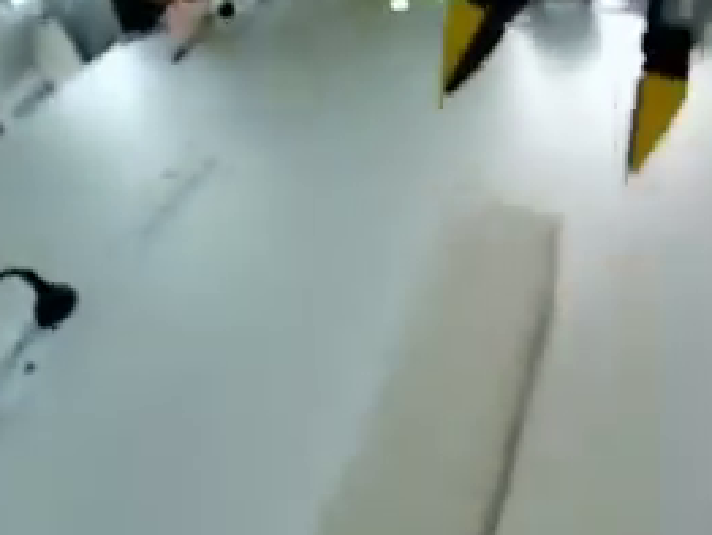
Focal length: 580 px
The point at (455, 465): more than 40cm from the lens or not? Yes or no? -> no
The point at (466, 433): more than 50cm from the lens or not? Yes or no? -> no
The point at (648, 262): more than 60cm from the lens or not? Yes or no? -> no
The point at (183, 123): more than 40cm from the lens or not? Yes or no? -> yes
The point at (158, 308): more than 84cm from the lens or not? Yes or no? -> no
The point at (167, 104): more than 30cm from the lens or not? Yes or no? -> yes
